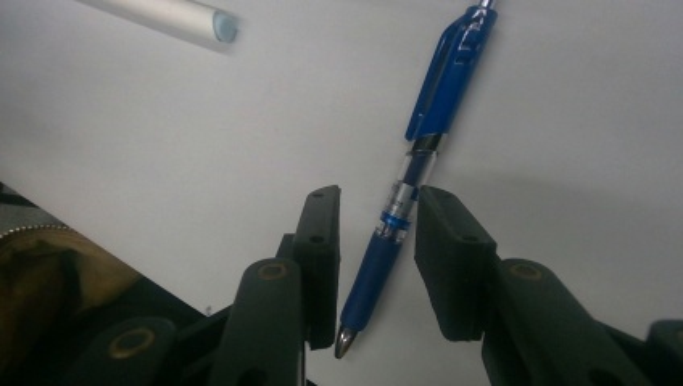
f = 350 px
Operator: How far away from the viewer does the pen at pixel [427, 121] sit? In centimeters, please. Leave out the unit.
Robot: 12.5
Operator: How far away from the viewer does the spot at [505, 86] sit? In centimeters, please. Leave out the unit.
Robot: 12.3
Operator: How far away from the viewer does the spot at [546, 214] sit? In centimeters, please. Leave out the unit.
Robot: 12.1
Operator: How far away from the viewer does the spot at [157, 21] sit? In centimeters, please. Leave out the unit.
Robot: 16.6
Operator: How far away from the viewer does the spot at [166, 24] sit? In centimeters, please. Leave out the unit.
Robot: 16.5
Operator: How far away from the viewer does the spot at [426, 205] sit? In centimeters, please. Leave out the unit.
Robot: 8.3
